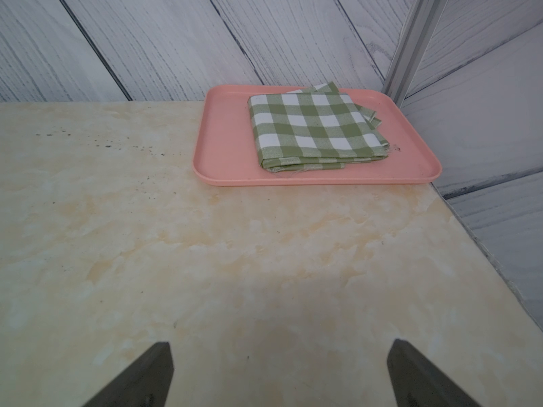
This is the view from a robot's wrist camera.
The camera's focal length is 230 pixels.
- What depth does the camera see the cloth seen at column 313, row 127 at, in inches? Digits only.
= 11.7
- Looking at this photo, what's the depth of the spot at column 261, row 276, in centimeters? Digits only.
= 19.0
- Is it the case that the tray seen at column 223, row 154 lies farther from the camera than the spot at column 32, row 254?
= Yes.
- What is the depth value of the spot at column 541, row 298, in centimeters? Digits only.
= 19.8
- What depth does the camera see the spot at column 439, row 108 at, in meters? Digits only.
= 0.356
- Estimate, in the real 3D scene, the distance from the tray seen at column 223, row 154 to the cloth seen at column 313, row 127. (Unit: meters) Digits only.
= 0.120
